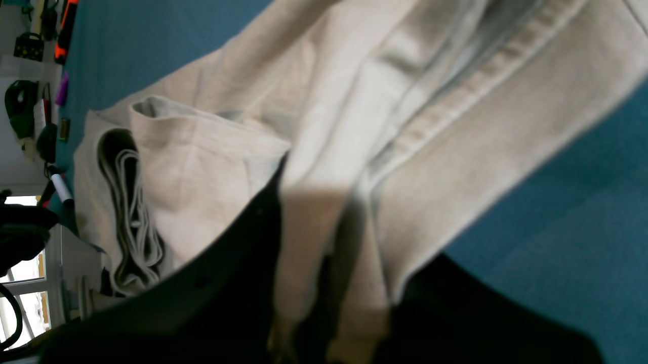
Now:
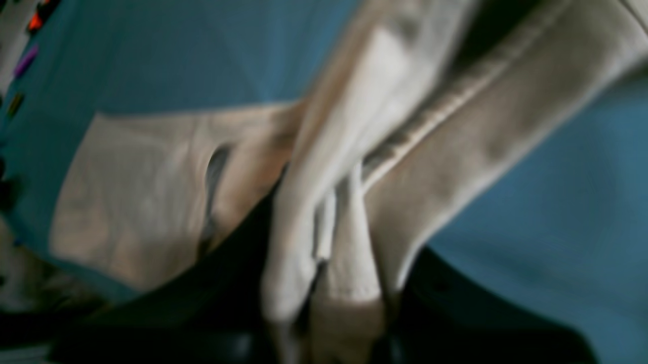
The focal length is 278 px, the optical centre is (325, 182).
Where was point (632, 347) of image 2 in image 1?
out of view
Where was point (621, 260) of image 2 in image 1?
out of view
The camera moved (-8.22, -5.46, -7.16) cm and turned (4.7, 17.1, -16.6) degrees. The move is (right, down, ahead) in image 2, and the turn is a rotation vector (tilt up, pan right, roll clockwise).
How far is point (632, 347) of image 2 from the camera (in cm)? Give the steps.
Same point in image 1: out of view, so can't triangulate
Depth ≈ 13.0 cm
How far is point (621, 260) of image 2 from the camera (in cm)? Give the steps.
Same point in image 1: out of view, so can't triangulate
Depth ≈ 13.8 cm
